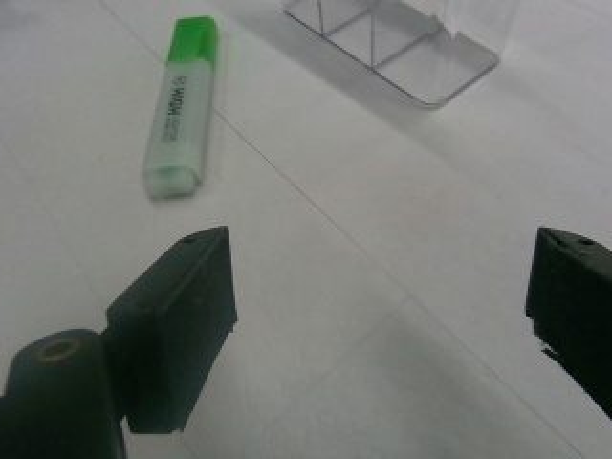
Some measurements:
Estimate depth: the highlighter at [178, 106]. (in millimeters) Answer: The highlighter at [178, 106] sits about 205 mm away.
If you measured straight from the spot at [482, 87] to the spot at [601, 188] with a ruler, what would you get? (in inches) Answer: Around 3.1 in.
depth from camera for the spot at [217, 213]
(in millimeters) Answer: That's 188 mm.
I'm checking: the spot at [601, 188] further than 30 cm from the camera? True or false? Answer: False
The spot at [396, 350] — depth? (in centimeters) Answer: Looks like 14.6 cm.
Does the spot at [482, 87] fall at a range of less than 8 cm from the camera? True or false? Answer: False
